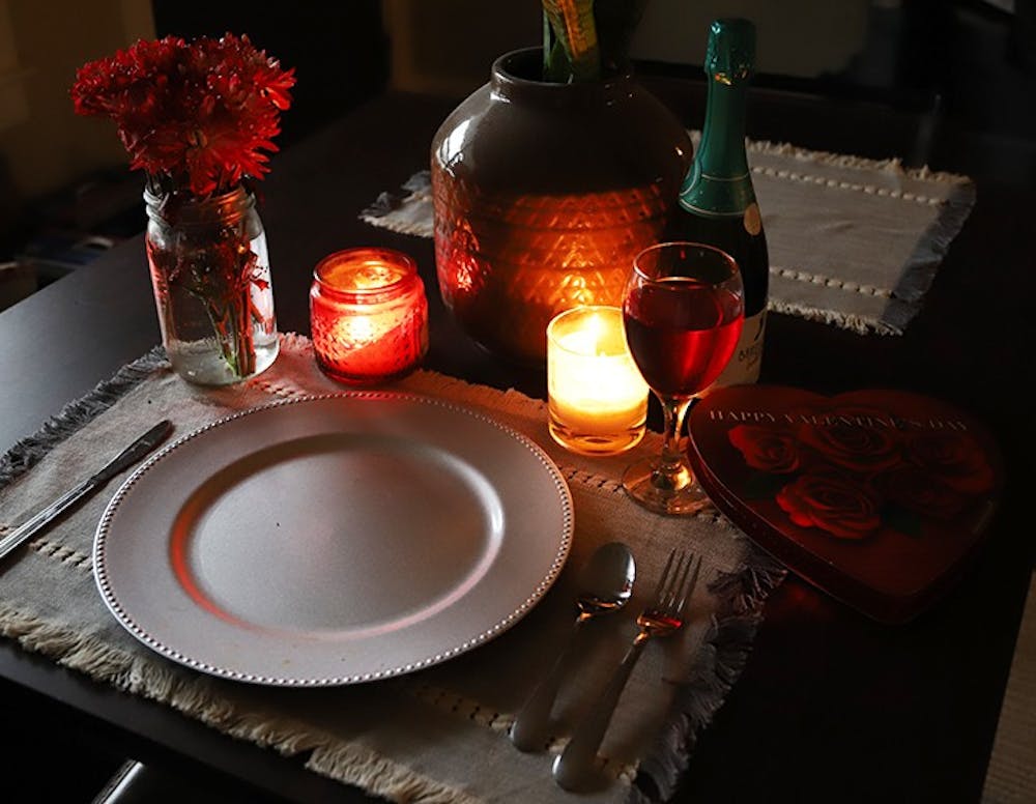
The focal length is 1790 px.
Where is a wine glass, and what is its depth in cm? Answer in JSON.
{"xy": [679, 353], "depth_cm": 123.8}
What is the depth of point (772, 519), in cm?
122.7
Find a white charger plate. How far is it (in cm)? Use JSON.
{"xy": [334, 538], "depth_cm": 124.7}
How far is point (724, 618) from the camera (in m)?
1.187
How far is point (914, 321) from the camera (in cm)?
153.6
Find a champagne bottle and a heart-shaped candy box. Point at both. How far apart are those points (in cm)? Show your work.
Champagne bottle: pixel (727, 190), depth ~ 138.6 cm
Heart-shaped candy box: pixel (853, 488), depth ~ 124.2 cm
Difference in the image plane ~ 23.5 cm
Depth difference = 138.6 - 124.2 = 14.4 cm
Total distance = sqrt(difference in the image plane**2 + depth difference**2) = sqrt(23.5**2 + 14.4**2) = 27.6 cm
